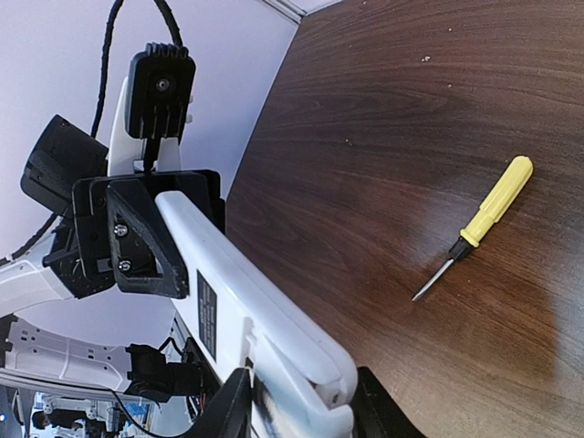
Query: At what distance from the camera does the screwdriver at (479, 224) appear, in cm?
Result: Somewhere near 20.6 cm.
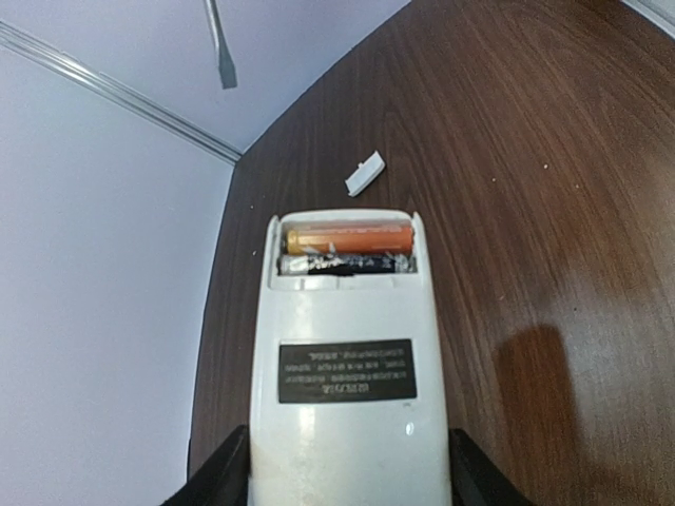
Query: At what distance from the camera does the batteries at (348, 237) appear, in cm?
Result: Somewhere near 12.0 cm.
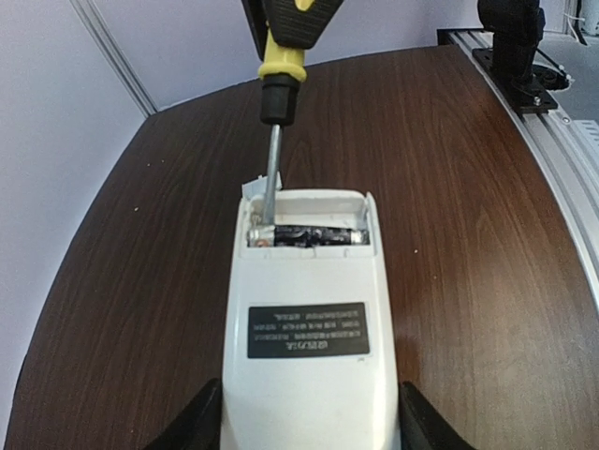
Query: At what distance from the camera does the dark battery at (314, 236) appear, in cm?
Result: Somewhere near 11.3 cm.
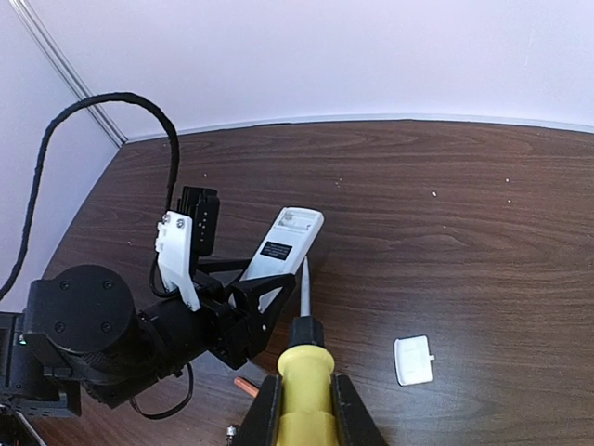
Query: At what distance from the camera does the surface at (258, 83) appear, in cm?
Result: Somewhere near 54.7 cm.
